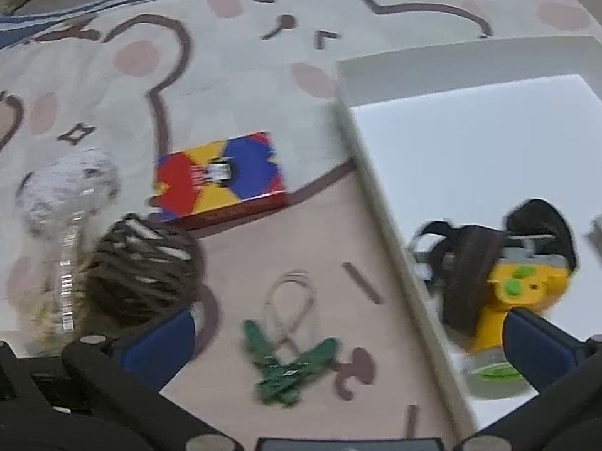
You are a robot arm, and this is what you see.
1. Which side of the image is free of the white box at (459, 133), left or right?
left
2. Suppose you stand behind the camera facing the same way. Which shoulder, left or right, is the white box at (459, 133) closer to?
right
